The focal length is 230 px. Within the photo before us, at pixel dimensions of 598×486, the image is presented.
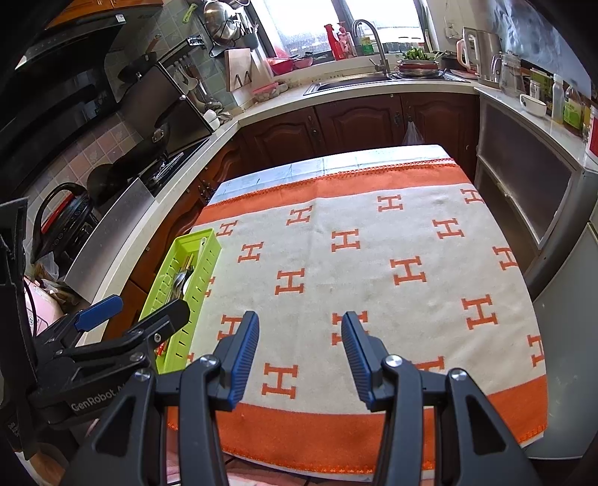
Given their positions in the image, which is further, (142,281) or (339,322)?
(142,281)

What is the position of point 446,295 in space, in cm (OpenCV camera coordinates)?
(19.0, 4.9, 24.9)

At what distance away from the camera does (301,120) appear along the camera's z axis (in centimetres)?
85.0

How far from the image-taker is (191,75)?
2.593 feet

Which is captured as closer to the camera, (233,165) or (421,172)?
(421,172)

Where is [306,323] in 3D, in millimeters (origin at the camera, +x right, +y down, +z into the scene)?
(9, 87, 292)

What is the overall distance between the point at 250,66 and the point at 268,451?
155.6cm

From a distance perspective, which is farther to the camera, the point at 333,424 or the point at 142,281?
the point at 142,281

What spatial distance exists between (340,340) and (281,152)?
94.8 cm

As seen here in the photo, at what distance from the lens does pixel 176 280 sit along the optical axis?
1.304 ft

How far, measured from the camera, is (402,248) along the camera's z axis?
31.8 cm

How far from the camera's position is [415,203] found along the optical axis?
1.201 feet

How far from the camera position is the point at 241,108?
3.221 ft

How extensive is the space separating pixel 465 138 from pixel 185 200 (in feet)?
3.819

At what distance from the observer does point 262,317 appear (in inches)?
12.55

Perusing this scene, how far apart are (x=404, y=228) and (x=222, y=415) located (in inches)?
15.24

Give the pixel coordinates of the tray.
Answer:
(194, 262)

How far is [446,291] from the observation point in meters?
0.253
